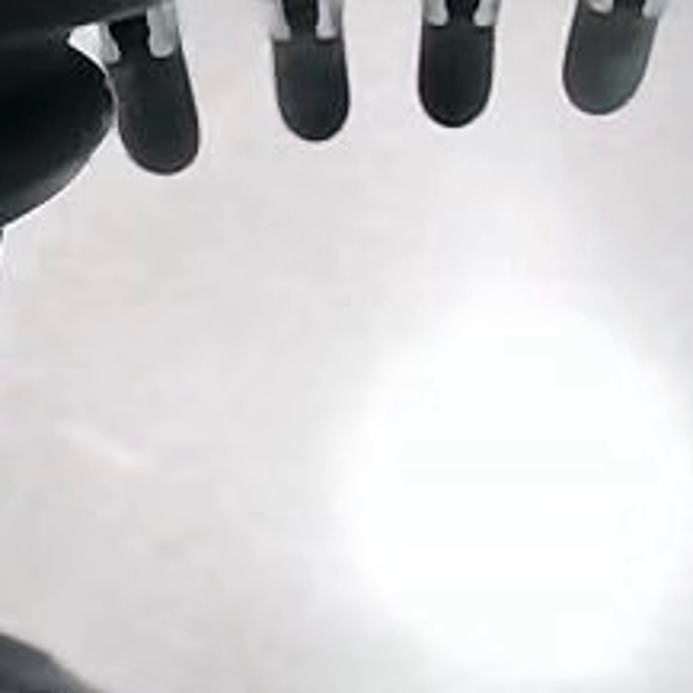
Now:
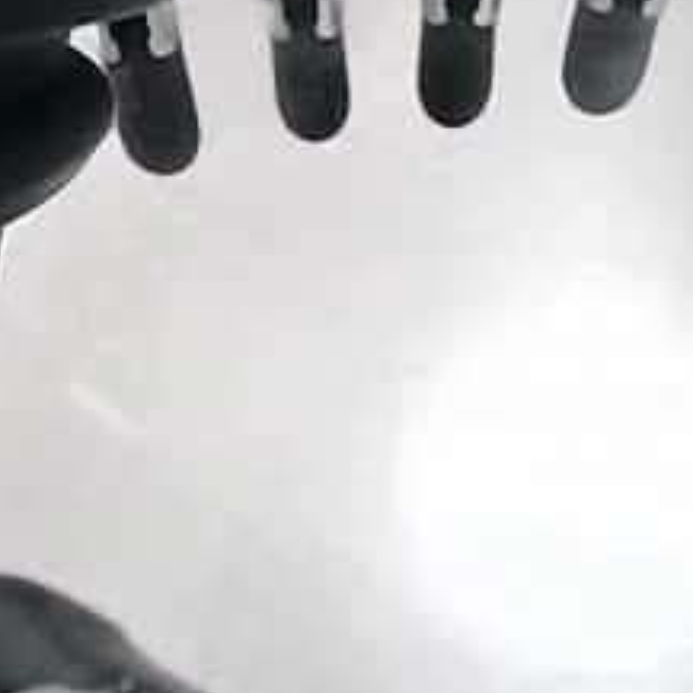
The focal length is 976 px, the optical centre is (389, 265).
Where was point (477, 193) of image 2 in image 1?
[379, 196]
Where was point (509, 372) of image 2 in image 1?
[422, 366]
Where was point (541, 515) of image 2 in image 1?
[463, 503]
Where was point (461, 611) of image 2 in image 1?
[392, 604]
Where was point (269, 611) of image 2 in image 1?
[201, 623]
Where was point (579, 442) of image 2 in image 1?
[495, 429]
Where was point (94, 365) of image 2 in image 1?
[6, 394]
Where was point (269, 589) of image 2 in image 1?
[200, 601]
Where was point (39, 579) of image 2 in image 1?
out of view
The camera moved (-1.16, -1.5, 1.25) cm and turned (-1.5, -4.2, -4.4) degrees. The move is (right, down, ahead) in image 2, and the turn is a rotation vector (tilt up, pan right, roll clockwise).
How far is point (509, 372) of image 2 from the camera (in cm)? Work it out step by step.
Same point in image 1: (422, 366)
Lens distortion: small
Without the rotation = (422, 366) rotated by (1.5, 4.2, 4.4) degrees = (487, 346)
Shift in y = 346 − 372 = -26 px
Pixels from centre = 346 − 265 = 81 px
Depth = (focal length × move down − pixels from centre × move ahead) ÷ shift = (976 × (-1.5) − 81 × 1.25) ÷ (-26) = (-1464 − 101.25) ÷ (-26) = -1565.25 ÷ (-26) = 60.2 cm
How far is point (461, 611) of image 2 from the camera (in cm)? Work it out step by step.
Same point in image 1: (392, 604)
Lens distortion: small
Without the rotation = (392, 604) rotated by (1.5, 4.2, 4.4) degrees = (438, 578)
Shift in y = 578 − 611 = -33 px
Pixels from centre = 578 − 265 = 313 px
Depth = (focal length × move down − pixels from centre × move ahead) ÷ shift = (976 × (-1.5) − 313 × 1.25) ÷ (-33) = (-1464 − 391.25) ÷ (-33) = -1855.25 ÷ (-33) = 56.2 cm
